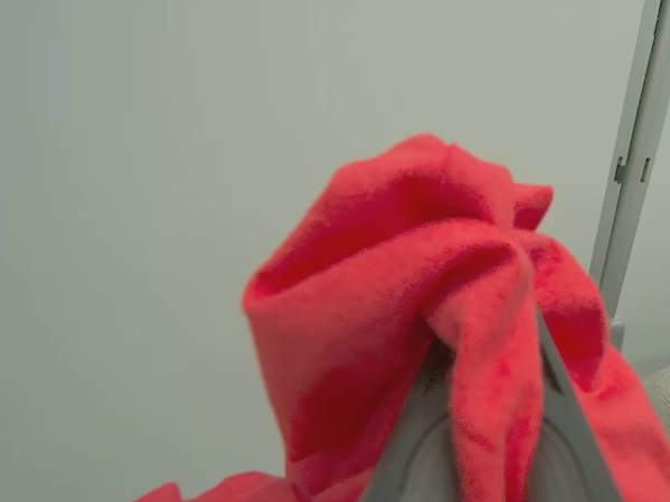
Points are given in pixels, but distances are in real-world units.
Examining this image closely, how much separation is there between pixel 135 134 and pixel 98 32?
7.8cm

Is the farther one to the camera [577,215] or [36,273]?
[577,215]

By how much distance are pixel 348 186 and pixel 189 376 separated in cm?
54.3

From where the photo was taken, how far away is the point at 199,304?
57.1cm

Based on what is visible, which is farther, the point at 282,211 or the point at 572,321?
the point at 282,211

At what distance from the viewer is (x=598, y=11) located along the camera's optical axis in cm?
58.3

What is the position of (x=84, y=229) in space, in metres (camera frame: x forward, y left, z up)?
(0.517, 0.203, 0.017)

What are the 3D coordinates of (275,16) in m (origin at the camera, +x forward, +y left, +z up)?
(0.495, 0.046, 0.198)

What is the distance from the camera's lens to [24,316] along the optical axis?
0.529m

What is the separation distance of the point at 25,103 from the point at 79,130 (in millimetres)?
38

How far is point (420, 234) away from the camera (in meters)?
0.085

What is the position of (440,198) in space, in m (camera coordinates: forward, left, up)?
(0.088, -0.017, 0.009)

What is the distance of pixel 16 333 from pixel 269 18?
1.128 ft

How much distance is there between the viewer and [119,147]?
50.2 cm

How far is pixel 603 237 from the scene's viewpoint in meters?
0.713

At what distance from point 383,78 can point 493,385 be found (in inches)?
19.90

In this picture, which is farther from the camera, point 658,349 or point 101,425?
point 658,349

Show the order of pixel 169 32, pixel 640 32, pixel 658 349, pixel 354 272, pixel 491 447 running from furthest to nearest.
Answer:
pixel 658 349
pixel 640 32
pixel 169 32
pixel 354 272
pixel 491 447

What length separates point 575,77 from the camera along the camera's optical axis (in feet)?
1.989

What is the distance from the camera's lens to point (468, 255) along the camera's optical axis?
0.082 metres

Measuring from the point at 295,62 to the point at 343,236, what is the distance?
453 millimetres

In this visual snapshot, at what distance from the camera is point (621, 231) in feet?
2.361

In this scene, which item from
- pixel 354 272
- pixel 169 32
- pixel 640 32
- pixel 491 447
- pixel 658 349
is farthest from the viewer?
pixel 658 349
